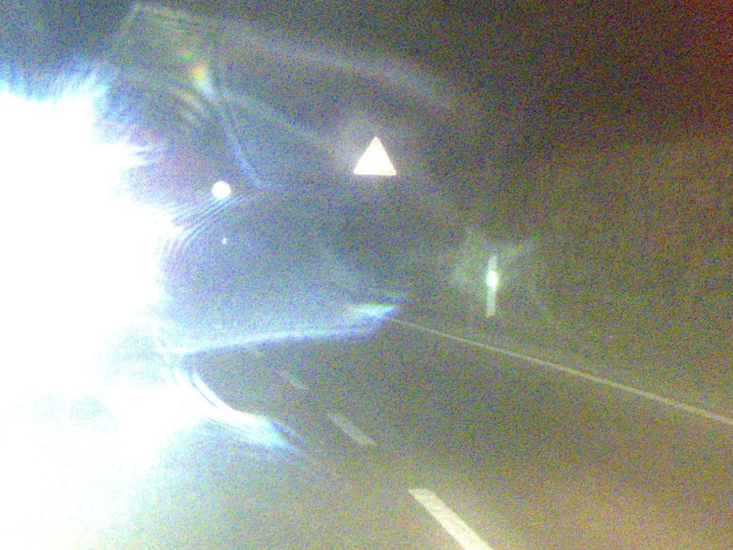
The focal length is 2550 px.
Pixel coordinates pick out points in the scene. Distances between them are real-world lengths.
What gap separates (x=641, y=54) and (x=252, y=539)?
34381 mm

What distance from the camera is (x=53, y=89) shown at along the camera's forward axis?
104ft

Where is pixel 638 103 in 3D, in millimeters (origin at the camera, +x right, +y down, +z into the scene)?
(5139, -3216, 48396)

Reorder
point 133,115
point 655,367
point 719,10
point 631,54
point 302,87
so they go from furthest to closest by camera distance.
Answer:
1. point 302,87
2. point 631,54
3. point 719,10
4. point 133,115
5. point 655,367

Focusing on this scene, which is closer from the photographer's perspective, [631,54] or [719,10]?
[719,10]

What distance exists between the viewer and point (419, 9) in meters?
50.2

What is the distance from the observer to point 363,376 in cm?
5060

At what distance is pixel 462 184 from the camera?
166ft

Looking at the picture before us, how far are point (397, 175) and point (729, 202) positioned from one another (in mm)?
23648

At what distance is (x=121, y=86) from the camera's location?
31.7 metres

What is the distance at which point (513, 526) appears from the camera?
43.7ft

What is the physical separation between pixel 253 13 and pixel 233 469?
1359 inches

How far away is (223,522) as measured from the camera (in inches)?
516

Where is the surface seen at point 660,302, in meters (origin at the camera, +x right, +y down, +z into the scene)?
(3.40, 0.32, 29.71)

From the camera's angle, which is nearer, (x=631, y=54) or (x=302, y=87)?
(x=631, y=54)

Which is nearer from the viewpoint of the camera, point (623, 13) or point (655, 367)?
point (655, 367)

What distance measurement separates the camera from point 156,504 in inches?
538

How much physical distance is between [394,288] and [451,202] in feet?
6.62

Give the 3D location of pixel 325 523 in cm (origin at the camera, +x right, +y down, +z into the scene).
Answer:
(-21, 126, 1301)

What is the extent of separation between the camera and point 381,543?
12.6 metres

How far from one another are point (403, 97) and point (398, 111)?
0.29 meters

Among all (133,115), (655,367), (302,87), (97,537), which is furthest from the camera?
(302,87)

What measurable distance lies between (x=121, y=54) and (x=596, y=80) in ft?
66.8
